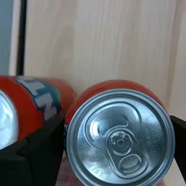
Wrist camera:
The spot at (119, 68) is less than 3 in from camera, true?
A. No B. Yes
A
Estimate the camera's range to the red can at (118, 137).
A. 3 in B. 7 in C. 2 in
A
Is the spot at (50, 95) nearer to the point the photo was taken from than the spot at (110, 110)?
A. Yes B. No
B
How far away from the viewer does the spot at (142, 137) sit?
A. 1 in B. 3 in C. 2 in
B
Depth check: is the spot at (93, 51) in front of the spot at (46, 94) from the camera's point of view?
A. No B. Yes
A
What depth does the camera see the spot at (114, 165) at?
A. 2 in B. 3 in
B
